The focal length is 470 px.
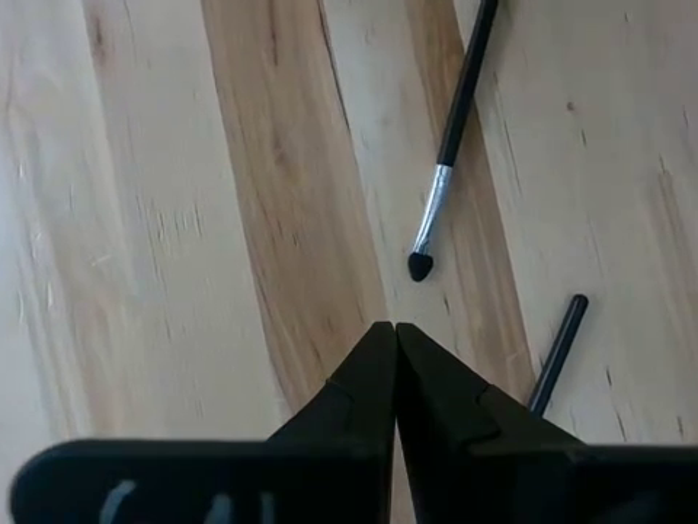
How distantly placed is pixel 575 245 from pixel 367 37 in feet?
0.332

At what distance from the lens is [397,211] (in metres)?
0.162

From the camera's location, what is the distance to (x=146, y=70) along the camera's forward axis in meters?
0.173

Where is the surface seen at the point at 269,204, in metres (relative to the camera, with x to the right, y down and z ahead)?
(-0.028, -0.020, 0.167)

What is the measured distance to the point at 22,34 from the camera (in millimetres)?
179

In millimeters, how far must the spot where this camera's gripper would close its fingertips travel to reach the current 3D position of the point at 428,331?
53

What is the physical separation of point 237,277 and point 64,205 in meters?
0.071

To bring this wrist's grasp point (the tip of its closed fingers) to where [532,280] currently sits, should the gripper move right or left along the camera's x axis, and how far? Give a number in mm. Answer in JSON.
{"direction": "right", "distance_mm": 50}

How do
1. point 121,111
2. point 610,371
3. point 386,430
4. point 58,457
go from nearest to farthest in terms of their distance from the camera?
1. point 58,457
2. point 386,430
3. point 610,371
4. point 121,111

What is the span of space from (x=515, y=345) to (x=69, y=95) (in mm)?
185

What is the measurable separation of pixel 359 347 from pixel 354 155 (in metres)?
0.092

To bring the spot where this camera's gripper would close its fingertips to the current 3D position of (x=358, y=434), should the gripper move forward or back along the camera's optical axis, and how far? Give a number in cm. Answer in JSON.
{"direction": "back", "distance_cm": 5.1}

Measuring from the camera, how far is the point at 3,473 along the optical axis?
0.175m

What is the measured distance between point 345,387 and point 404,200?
0.332ft

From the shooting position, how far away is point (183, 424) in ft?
0.553

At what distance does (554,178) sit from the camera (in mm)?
157

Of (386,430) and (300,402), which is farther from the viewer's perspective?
(300,402)

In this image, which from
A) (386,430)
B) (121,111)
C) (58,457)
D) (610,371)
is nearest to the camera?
(58,457)

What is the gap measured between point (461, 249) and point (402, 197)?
0.027m

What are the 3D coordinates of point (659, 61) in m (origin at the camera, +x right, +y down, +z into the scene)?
(0.104, -0.067, 0.154)

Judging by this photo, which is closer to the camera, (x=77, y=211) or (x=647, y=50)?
(x=647, y=50)

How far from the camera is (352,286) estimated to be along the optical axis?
163 millimetres

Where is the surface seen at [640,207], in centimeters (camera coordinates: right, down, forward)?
(9.7, -1.8, 15.4)

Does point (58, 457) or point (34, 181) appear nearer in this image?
point (58, 457)

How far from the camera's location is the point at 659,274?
0.501 feet

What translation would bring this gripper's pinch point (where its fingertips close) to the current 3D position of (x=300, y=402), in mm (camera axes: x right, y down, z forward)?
(-29, 29, 55)

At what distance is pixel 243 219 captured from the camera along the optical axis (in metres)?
0.168
